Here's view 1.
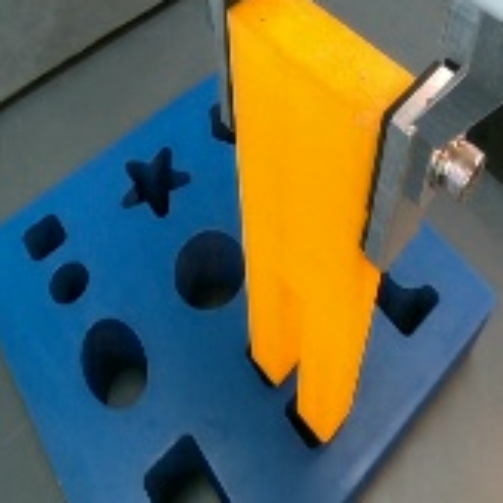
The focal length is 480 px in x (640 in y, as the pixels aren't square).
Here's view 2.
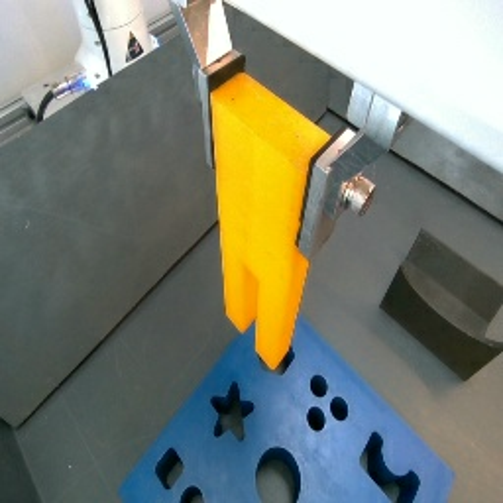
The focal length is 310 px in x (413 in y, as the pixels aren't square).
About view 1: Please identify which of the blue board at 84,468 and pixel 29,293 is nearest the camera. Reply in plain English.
Checking the blue board at 84,468 against pixel 29,293, the one with less depth is the blue board at 84,468.
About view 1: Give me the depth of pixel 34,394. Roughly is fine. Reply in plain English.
The picture puts pixel 34,394 at a depth of 0.26 m.
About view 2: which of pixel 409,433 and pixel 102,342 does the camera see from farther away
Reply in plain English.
Of the two, pixel 409,433 and pixel 102,342, the farther is pixel 102,342.
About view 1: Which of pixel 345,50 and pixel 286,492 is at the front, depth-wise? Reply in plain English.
Of the two, pixel 345,50 and pixel 286,492, the one nearest the camera is pixel 345,50.
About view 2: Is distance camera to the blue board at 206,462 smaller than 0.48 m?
yes
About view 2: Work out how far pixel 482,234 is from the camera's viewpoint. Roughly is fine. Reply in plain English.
From the lens, pixel 482,234 is about 0.48 m away.
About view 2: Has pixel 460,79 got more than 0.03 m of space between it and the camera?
yes
